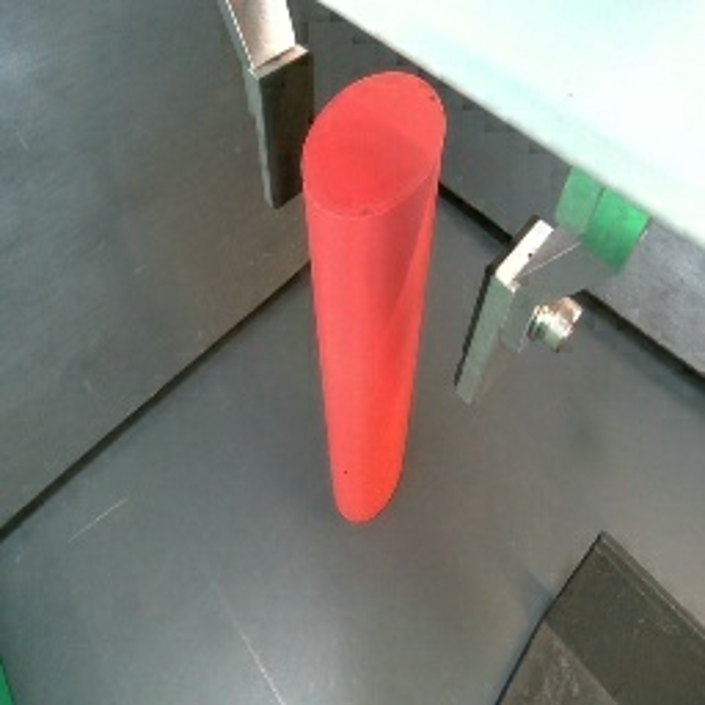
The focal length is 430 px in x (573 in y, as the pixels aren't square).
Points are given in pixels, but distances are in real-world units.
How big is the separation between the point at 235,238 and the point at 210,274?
0.92 inches

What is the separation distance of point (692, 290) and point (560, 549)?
0.462ft

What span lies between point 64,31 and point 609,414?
0.335m

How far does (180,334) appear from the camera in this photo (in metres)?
0.257

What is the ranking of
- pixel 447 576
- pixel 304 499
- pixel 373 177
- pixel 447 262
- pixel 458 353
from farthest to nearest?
1. pixel 447 262
2. pixel 458 353
3. pixel 304 499
4. pixel 447 576
5. pixel 373 177

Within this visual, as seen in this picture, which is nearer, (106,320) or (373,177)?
(373,177)

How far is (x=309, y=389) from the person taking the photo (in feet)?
0.855

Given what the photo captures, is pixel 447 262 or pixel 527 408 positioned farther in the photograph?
pixel 447 262

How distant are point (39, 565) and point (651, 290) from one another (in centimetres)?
35.9

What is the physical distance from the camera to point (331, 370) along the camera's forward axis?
14.7cm

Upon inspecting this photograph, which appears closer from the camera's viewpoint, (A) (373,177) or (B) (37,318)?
(A) (373,177)

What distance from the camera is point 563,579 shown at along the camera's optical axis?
20.6 centimetres

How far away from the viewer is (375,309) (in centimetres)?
12.2

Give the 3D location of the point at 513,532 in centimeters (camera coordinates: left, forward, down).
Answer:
(-8.6, 21.7, 6.7)

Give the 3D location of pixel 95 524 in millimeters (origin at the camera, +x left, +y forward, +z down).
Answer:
(132, 226, 67)

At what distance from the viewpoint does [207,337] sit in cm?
26.5

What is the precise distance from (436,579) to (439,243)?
179mm

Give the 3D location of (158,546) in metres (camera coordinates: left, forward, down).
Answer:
(0.095, 0.220, 0.074)

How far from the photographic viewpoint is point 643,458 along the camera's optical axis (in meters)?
0.232

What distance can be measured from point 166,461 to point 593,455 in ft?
0.776

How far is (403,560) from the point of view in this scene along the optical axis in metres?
0.213

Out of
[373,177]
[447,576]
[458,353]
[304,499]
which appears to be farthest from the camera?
[458,353]

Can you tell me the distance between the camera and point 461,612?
0.661 feet
